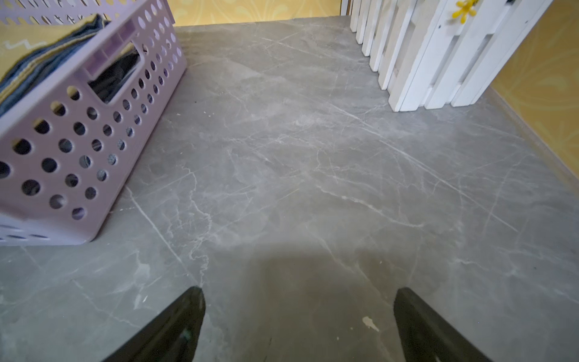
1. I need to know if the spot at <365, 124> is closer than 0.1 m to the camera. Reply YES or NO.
NO
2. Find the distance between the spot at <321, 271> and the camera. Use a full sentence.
Along the camera's viewing axis, the spot at <321, 271> is 0.142 m out.
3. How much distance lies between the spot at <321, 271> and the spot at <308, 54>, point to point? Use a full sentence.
distance from the spot at <321, 271> to the spot at <308, 54> is roughly 0.281 m
